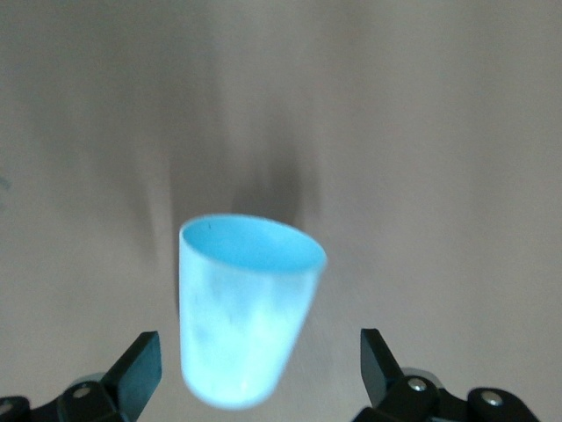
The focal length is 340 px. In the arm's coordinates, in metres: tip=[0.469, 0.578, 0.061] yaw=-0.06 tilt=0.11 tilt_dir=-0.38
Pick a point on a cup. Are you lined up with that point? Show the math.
Cup: at (270, 289)
Where the gripper would land: (260, 332)
Gap right in the image ~ 0.006 m
Gap up in the image ~ 0.023 m
Image right, in the arm's axes = (cos(yaw), sin(yaw)) = (cos(-0.06), sin(-0.06)) = (0.998, -0.060)
Image up, in the arm's axes = (-sin(yaw), cos(yaw)) = (0.060, 0.998)
Move = gap right * image right + gap up * image up = 0.006 * (0.998, -0.060) + 0.023 * (0.060, 0.998) = (0.007, 0.023) m
Target = tip + move = (0.469, 0.578) + (0.007, 0.023) = (0.476, 0.601) m
Distance to move = sqrt(0.007**2 + 0.023**2) = 0.024 m
Lined up (within 0.02 m)? 0.024 >= 0.02, so no
